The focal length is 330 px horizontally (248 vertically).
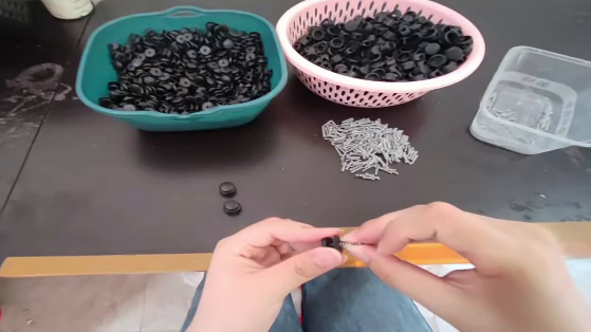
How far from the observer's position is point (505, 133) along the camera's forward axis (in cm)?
42.3

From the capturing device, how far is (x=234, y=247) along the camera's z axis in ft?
0.694

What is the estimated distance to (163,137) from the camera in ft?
1.314

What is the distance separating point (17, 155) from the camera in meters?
0.349

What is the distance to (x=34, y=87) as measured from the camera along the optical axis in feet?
1.342

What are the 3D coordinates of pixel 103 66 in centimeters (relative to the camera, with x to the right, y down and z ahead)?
(-22.2, -15.1, 36.0)

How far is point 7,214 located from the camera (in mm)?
309

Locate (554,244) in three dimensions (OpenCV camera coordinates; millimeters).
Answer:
(112, 46, 162)

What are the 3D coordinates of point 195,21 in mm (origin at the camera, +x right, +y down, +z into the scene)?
(-126, -237, 400)

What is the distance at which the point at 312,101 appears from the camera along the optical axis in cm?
50.8

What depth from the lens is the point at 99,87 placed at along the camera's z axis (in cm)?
33.8

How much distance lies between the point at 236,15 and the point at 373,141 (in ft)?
0.848

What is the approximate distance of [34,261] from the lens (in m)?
0.288

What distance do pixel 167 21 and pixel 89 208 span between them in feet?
1.014
